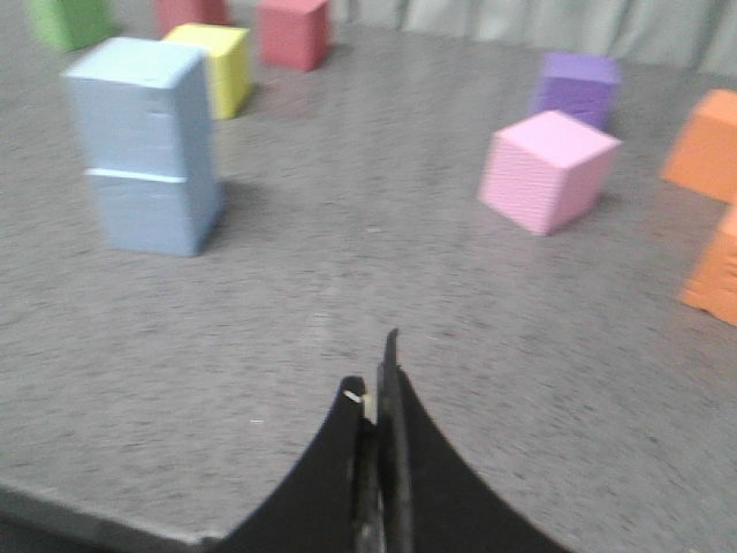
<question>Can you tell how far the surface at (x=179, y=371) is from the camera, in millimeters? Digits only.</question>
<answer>315</answer>
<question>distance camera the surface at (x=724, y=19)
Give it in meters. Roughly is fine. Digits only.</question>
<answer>0.62</answer>
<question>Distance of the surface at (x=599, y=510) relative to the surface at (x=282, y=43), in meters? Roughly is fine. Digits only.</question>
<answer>0.52</answer>
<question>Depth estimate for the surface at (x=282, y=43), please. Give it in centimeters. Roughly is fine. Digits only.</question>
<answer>60</answer>
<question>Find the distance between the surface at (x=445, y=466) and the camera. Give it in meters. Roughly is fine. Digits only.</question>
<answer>0.08</answer>
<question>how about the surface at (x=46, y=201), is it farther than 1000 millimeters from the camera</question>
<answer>No</answer>
